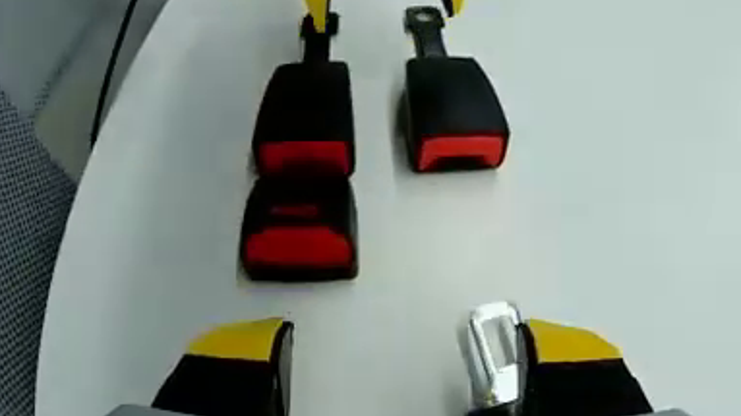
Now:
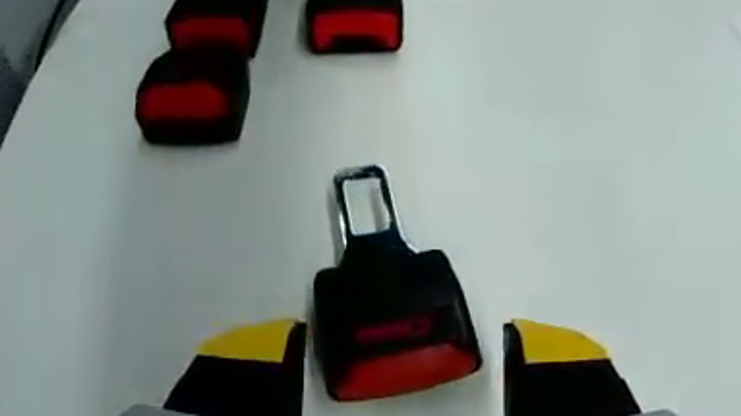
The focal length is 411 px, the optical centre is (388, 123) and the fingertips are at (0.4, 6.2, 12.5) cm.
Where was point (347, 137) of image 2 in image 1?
[466, 264]
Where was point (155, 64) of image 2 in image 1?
[253, 197]
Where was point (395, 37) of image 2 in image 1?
[499, 155]
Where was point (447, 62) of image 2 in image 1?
[529, 158]
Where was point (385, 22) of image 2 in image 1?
[493, 143]
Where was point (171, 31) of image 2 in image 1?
[259, 154]
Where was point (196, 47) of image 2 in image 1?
[292, 172]
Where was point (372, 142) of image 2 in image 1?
[489, 267]
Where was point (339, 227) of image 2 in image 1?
[477, 367]
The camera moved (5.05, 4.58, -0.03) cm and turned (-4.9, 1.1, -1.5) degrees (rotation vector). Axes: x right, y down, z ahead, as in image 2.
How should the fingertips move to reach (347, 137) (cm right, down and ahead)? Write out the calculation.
In image 1: (466, 264)
Lens distortion: small
Corrected for the turn = (466, 264) rotated by (4.9, -1.1, 1.5) degrees = (453, 227)
Parallax in x = 453 - 347 = 106 px
Pixels from centre = 453 - 388 = 65 px
Depth = (focal length * move right - pixels from centre * move ahead) / parallax = (411 * 5.05 - 65 * (-0.03)) / 106 = (2075.55 - (-1.95)) / 106 = 2077.5 / 106 = 19.6 cm
Right of the camera = (x - centre x) * depth / focal length = (347 - 388) * 19.6 / 411 = -2.0 cm
Down from the camera = (y - centre y) * depth / focal length = (137 - 123) * 19.6 / 411 = 0.7 cm
From the fingertips = (right, down, depth) - fingertips = (-2.0, 0.7, 19.6) - (0.4, 6.2, 12.5) = (-2.4, -5.5, 7.1) cm
Between the fingers? no
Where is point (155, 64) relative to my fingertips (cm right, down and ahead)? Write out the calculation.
In image 1: (253, 197)
Lens distortion: too large to triangulate
Depth by eye ≈ 17.4 cm
Right of the camera ≈ -11.2 cm
Down from the camera ≈ -2.8 cm
From the fingertips = (right, down, depth) - fingertips = (-11.2, -2.8, 17.4) - (0.4, 6.2, 12.5) = (-11.6, -9.0, 4.9) cm
Between the fingers? no
